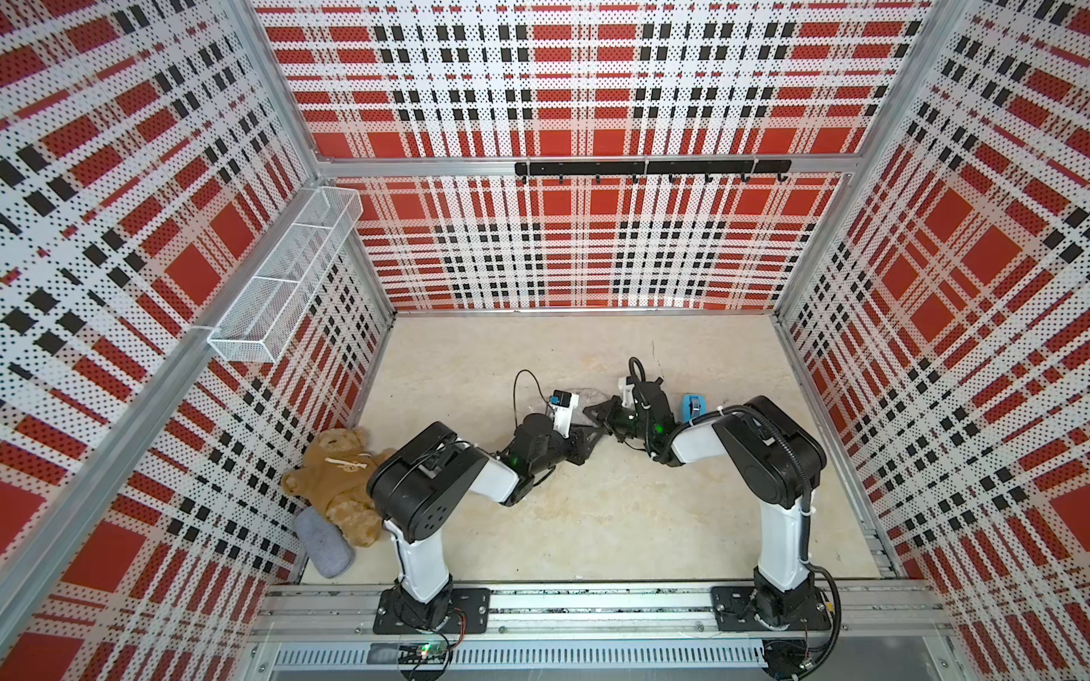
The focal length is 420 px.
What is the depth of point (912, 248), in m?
0.809
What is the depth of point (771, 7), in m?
0.719
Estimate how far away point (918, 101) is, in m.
0.795
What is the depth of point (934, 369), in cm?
76.3
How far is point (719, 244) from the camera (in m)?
1.113
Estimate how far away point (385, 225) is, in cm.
104.7
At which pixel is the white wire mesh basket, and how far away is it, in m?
(259, 327), 0.694 m
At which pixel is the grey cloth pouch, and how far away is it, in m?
(326, 545), 0.803 m
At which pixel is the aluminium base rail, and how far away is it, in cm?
(331, 631), 73.7 cm
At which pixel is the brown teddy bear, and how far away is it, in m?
(334, 454), 0.851 m
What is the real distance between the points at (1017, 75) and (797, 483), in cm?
69.5
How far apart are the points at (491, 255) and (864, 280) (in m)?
0.912
